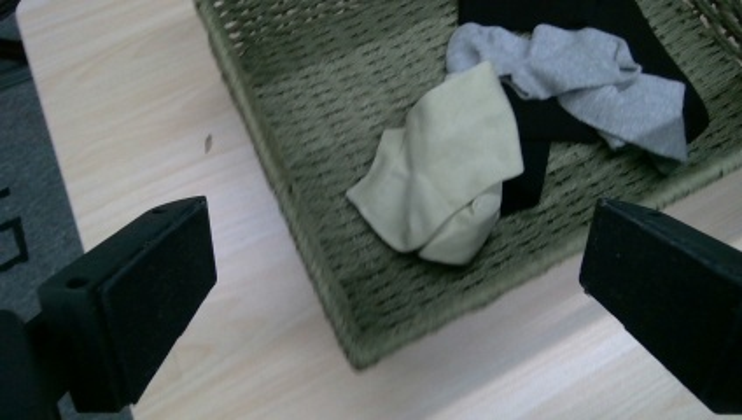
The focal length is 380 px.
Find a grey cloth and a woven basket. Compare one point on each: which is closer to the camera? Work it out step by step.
Grey cloth: at (576, 65), depth ≈ 28.2 cm
Woven basket: at (331, 65), depth ≈ 31.2 cm
Compare the depths: 28.2 < 31.2
Answer: grey cloth
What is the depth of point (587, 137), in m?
0.284
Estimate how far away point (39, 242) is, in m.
0.910
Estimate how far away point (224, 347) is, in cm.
25.4
